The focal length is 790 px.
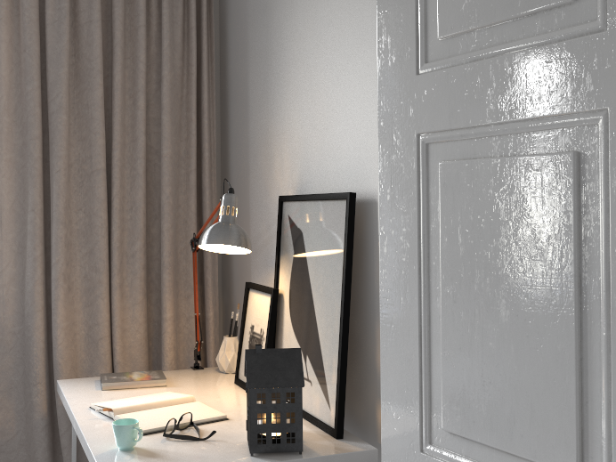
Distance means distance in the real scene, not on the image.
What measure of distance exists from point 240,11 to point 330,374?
1489mm

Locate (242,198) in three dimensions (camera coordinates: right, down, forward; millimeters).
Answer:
(-244, -119, 2921)

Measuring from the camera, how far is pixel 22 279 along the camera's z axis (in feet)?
9.12

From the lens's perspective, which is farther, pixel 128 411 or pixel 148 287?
pixel 148 287

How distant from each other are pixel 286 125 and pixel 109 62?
33.7 inches

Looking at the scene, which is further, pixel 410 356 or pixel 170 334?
pixel 170 334

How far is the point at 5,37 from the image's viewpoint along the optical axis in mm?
2727

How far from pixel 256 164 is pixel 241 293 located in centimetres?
51

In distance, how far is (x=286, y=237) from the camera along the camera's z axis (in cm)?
238

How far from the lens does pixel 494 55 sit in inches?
52.8

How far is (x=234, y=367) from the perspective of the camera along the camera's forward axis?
2747mm

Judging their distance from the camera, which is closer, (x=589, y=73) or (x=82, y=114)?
(x=589, y=73)

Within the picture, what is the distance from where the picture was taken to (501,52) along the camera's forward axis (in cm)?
133

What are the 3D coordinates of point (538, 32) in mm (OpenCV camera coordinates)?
(365, -316, 1267)

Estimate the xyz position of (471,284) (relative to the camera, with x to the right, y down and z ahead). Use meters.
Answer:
(0.28, 0.09, 1.40)

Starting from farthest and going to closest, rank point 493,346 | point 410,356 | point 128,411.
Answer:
point 128,411, point 410,356, point 493,346

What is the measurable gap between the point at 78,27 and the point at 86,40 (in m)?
0.06

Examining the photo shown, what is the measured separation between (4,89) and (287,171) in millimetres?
1080

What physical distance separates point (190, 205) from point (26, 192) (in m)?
0.60

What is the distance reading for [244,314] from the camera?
8.52 ft

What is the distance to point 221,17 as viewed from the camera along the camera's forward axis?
312cm

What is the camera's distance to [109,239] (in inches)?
116

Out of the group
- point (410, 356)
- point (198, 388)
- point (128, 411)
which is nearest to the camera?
point (410, 356)
